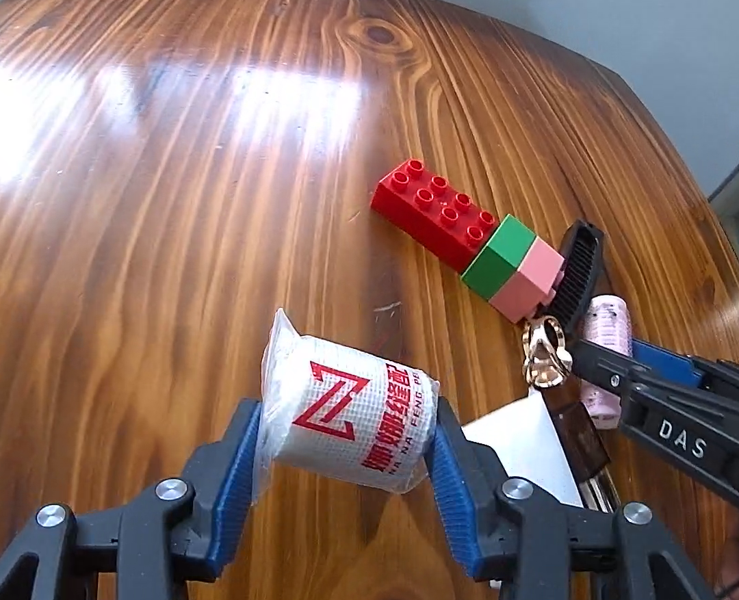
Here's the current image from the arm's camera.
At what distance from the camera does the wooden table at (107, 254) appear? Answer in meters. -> 0.173 m
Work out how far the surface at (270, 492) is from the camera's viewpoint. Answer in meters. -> 0.144 m
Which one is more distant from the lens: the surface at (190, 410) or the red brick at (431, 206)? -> the red brick at (431, 206)
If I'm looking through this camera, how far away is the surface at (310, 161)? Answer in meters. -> 0.234 m
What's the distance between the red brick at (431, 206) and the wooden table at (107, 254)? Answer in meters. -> 0.165 m
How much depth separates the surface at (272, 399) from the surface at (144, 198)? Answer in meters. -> 0.091 m
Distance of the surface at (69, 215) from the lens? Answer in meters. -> 0.177 m
